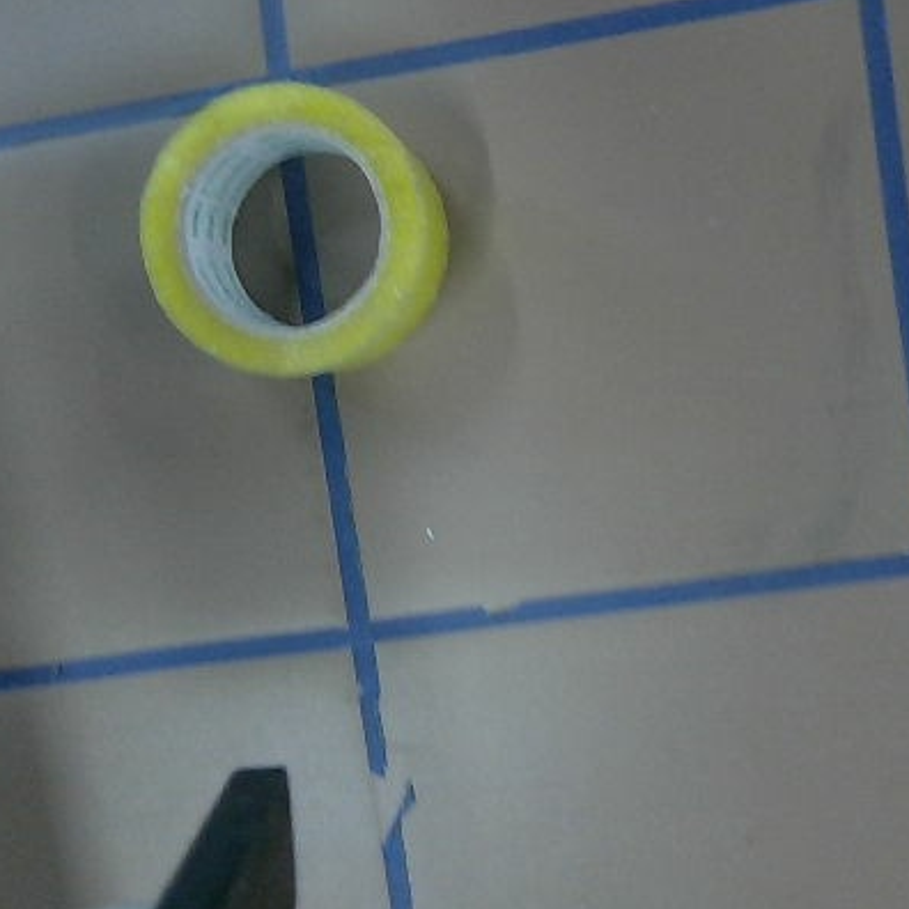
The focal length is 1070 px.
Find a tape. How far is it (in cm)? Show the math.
Location: (253, 129)
Endpoints: (182, 127), (398, 343)
Size in the image = √((398 − 182)² + (343 − 127)²) = 305 px
True size ≈ 11.5 cm
Distance = focal length × true size ÷ size in the image = 1070 × 11.5 ÷ 305 = 40.3 cm
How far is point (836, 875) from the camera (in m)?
0.44
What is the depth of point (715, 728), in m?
0.44
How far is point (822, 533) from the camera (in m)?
0.43
